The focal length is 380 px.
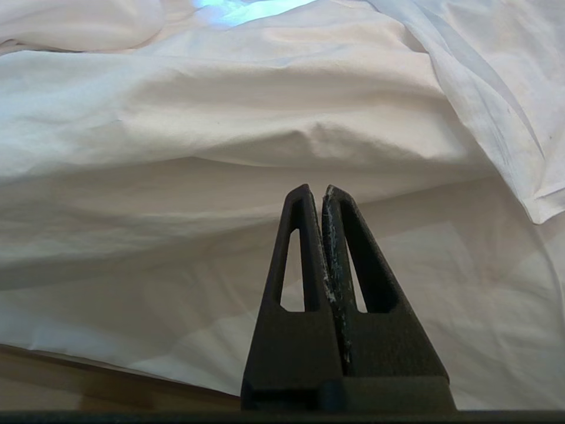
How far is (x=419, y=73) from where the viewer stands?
24.2 cm

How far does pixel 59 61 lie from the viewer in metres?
0.191

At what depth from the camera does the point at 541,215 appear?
8.64 inches

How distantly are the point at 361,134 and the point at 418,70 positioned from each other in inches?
2.60

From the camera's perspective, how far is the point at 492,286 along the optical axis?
1.022 feet

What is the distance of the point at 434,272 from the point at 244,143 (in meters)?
0.212

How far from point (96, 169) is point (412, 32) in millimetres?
224

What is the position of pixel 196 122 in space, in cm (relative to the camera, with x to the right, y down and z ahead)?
(-4.2, -4.4, 18.9)

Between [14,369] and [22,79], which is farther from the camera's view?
[14,369]

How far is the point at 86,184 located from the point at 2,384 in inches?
33.69

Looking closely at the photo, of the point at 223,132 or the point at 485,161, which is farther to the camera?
the point at 485,161

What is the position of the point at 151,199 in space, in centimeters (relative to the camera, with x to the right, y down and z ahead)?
(-7.4, -0.7, 22.0)

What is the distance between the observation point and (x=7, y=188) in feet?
0.612

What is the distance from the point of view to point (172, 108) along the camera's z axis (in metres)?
0.186

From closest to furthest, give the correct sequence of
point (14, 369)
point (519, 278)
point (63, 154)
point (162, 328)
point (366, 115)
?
point (63, 154) < point (366, 115) < point (519, 278) < point (162, 328) < point (14, 369)

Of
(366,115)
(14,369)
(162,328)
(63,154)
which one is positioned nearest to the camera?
(63,154)

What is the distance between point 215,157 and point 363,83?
0.097 meters

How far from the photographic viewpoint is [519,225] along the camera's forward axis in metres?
0.312

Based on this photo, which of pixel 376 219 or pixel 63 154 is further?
pixel 376 219

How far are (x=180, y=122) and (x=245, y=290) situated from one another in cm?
21.7

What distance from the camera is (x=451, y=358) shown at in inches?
13.25

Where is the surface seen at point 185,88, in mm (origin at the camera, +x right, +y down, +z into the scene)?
(-47, -60, 186)

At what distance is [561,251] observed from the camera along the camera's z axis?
30.3cm
